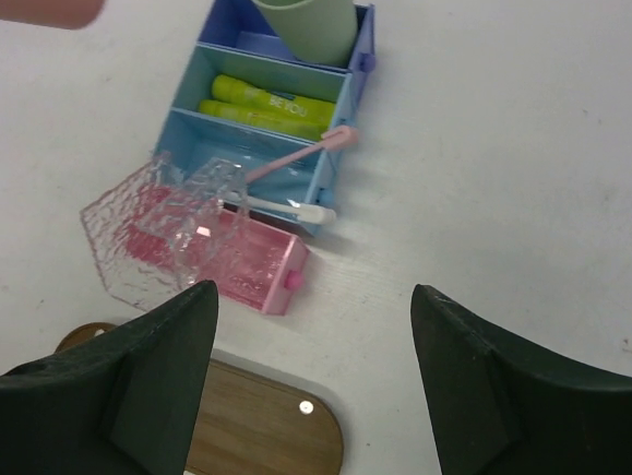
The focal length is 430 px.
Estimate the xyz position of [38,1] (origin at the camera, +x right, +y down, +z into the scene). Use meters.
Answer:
(-0.156, -0.132, 0.241)

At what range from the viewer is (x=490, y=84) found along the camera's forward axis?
1.491 ft

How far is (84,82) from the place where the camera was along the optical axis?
21.11 inches

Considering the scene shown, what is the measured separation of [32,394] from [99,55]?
59.7cm

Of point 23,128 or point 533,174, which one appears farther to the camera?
point 23,128

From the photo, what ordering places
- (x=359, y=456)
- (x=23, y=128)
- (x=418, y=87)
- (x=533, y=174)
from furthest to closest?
(x=23, y=128) > (x=418, y=87) > (x=533, y=174) > (x=359, y=456)

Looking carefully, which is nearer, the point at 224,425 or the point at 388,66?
the point at 224,425

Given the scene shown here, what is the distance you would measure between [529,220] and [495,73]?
16.4 cm

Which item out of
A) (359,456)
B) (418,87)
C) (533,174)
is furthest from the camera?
(418,87)

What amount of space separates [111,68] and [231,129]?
0.23 metres

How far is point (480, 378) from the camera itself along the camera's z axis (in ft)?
0.28

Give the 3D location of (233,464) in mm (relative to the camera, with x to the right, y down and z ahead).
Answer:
(-76, 209, 393)

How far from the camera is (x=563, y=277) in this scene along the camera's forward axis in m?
0.40

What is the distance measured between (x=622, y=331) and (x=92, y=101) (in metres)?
0.63

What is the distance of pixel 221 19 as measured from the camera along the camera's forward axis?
1.513ft

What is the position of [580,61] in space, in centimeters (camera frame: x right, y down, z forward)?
(27.8, -18.5, 44.4)

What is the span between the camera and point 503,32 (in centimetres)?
46.4

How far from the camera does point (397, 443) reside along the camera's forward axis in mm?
397

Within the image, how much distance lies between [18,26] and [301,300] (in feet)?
1.75

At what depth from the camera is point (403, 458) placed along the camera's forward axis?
1.293ft

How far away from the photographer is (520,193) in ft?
1.40

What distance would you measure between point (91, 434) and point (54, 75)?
61.2cm

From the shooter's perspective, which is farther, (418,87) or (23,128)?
(23,128)
